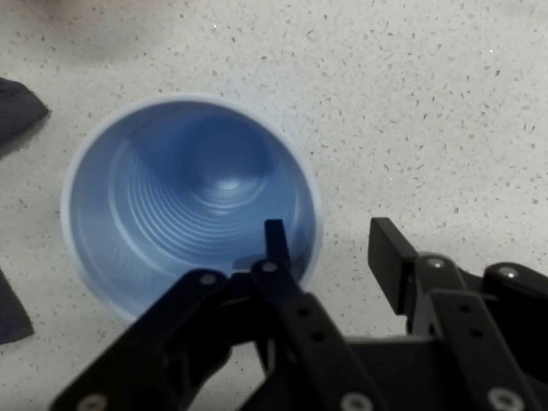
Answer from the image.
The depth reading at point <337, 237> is 27 centimetres.
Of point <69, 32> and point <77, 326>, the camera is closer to point <69, 32>.
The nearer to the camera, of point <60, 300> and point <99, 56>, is point <99, 56>.
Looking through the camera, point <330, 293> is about 28 centimetres away.
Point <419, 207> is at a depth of 26 centimetres.
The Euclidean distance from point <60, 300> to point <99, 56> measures 17 centimetres.
